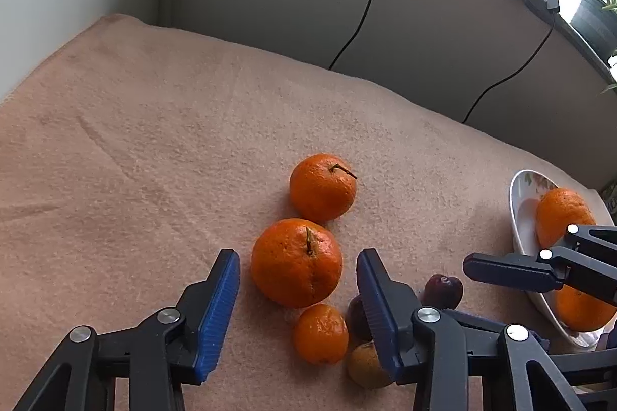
Prompt: To swap the large orange at (297, 263) and the plum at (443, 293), which way should someone at the camera slide the large orange at (297, 263), right or left?
Response: right

Prompt: Does the plum fall inside the right half of the frame?
Response: yes

